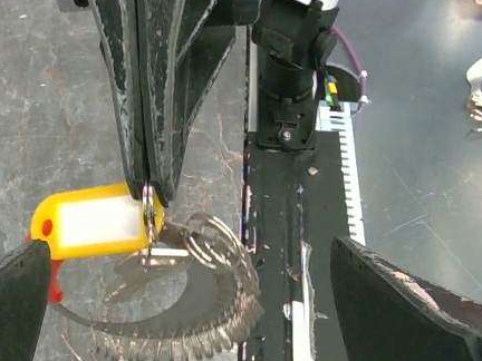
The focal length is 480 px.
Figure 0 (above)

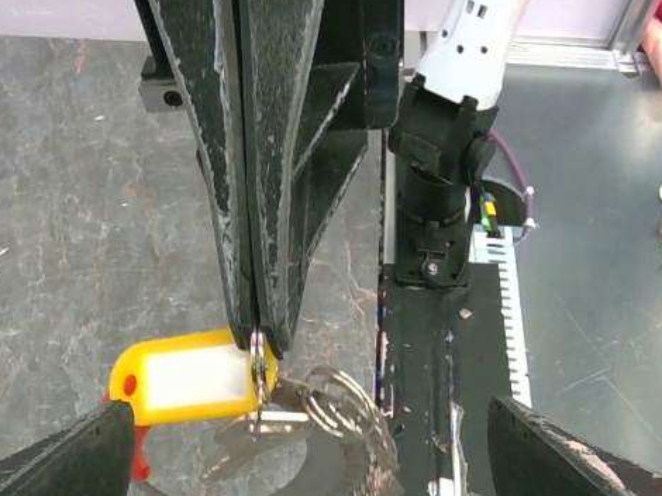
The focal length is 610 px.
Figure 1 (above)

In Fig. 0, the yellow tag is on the left.
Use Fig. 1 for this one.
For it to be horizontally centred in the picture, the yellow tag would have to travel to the right.
